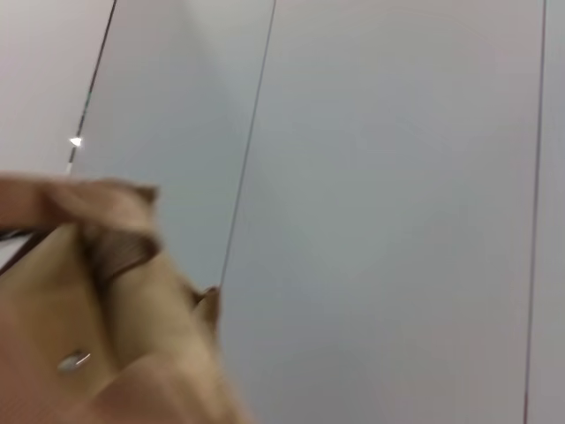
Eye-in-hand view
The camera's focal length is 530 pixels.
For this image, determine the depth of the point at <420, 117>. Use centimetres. It's roughly 64.4 cm from the lens.
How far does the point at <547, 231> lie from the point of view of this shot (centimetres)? Looks like 54.1 cm.
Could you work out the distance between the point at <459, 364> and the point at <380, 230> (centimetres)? It's about 17.0 cm.
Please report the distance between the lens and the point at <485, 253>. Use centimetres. It's 56.4 cm away.
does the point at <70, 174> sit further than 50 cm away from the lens yep
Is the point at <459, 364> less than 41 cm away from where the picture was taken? nope
